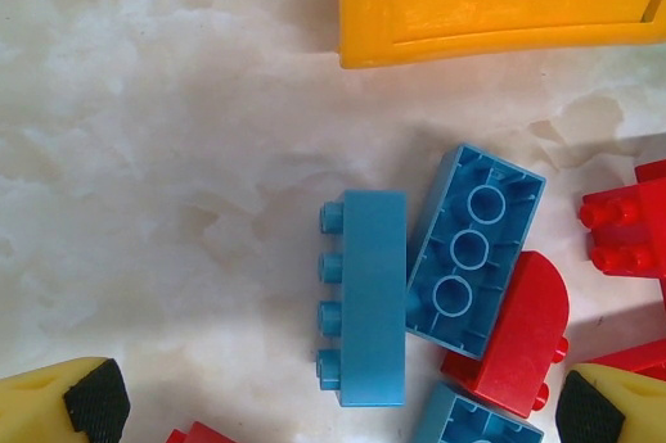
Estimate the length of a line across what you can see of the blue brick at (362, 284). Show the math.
Actual size ≈ 6.2 cm
Opposite edges: (359, 406), (365, 191)
Size in pixels = √((365 − 359)² + (406 − 191)²) = 215 px
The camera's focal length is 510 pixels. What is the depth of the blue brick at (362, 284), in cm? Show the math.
Depth = focal length × actual size ÷ size in pixels = 510 × 6.2 ÷ 215 = 14.7 cm
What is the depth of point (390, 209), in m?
0.152
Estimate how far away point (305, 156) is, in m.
0.183
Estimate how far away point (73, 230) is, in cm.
17.2
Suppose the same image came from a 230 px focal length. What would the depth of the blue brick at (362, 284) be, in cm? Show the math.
Depth = focal length × actual size ÷ size in pixels = 230 × 6.2 ÷ 215 = 6.6 cm
